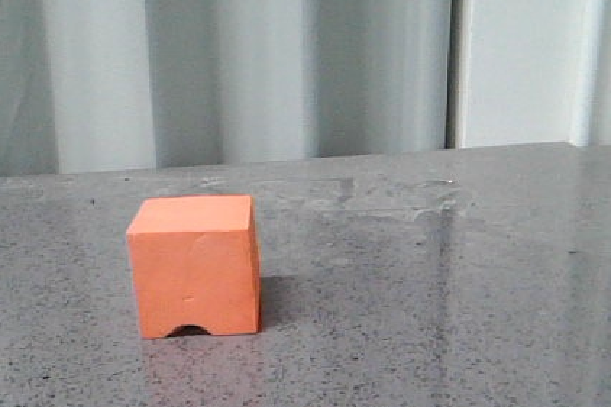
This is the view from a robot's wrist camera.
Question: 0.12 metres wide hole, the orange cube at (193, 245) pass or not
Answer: yes

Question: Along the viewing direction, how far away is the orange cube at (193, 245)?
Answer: around 0.355 metres

